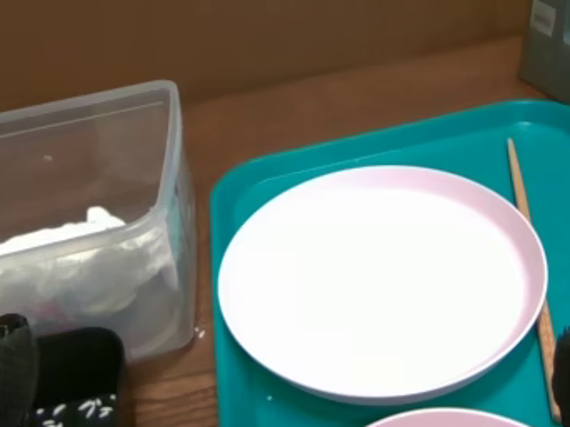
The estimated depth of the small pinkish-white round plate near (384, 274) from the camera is 0.329 meters.
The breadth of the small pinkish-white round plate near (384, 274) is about 0.179 meters.
